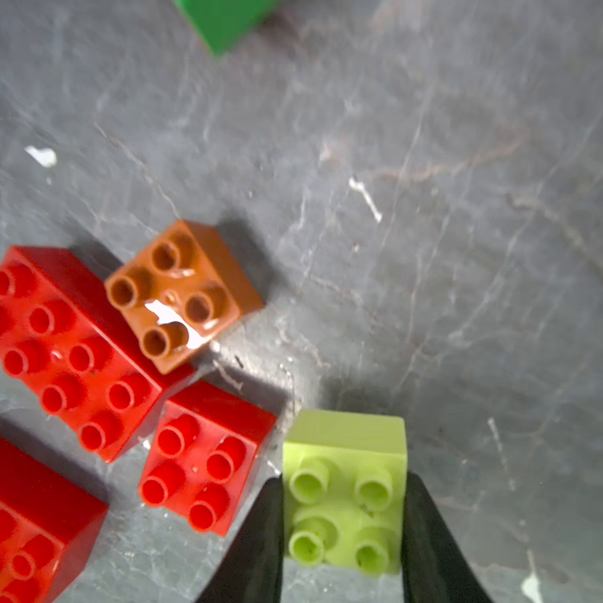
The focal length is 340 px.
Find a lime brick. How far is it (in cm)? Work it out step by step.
Pixel: (346, 443)
Endpoints: (286, 488), (404, 496)
Span in pixels = √((404 - 286)² + (496 - 488)²) = 118 px
Real span ≈ 2.9 cm
Depth = focal length × real span / span in pixels = 340 × 2.9 / 118 = 8.4 cm
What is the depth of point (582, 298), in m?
0.103
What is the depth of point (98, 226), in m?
0.120
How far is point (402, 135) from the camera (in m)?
0.105
